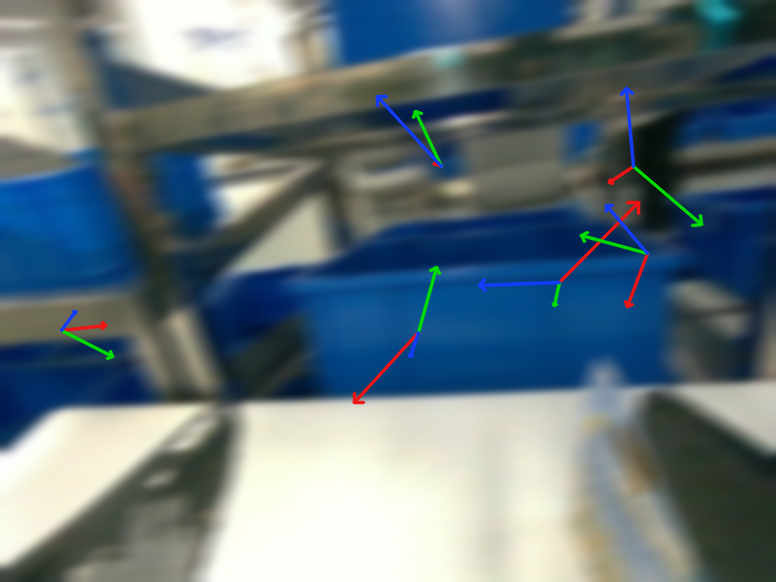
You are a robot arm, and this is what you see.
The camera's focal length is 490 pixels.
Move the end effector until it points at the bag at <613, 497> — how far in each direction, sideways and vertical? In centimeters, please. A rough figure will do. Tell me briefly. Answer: 12 cm right and 18 cm down, then it's aligned.
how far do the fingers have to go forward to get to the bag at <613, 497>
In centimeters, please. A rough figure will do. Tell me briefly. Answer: About 12 cm.
